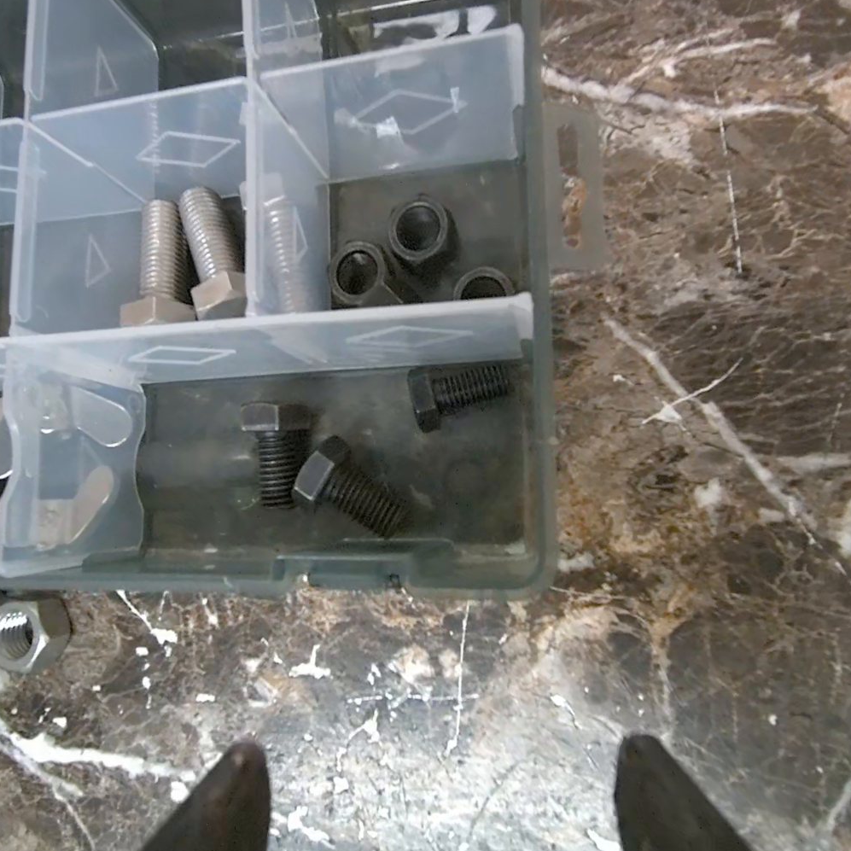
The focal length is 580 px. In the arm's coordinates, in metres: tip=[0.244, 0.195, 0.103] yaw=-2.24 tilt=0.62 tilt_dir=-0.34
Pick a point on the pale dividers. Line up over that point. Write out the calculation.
Pale dividers: at (122, 130)
Spot straight below the gripper: (505, 643)
Error right in the picture ≈ -0.105 m
Error up in the picture ≈ 0.146 m
Picture right, in the arm's axes = (cos(yaw), sin(yaw)) = (cos(-2.24), sin(-2.24)) = (-0.620, -0.784)
Picture up, in the arm's axes = (-sin(yaw), cos(yaw)) = (0.784, -0.620)
Move = error right × picture right + error up × picture up = -0.105 × (-0.620, -0.784) + 0.146 × (0.784, -0.620) = (0.180, -0.008) m
New position = tip + move = (0.244, 0.195) + (0.180, -0.008) = (0.424, 0.187) m
Length of the move = √(0.180² + (-0.008)²) = 0.180 m
Lined up before the move (within 0.02 m)? 0.180 ≥ 0.02, so no
